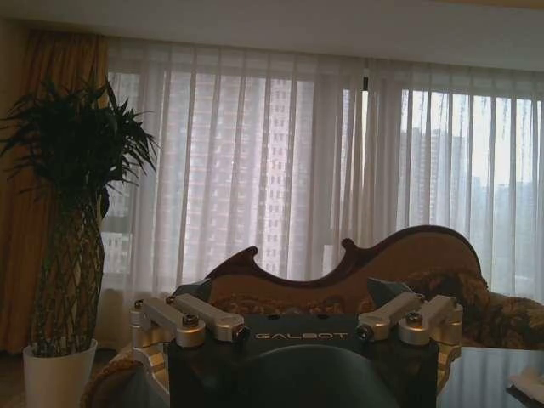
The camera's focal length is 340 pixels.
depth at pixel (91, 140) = 1.7 m
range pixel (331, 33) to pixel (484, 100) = 1.5 m
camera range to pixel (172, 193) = 2.5 m
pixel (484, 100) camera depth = 2.7 m
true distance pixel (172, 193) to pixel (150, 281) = 0.7 m
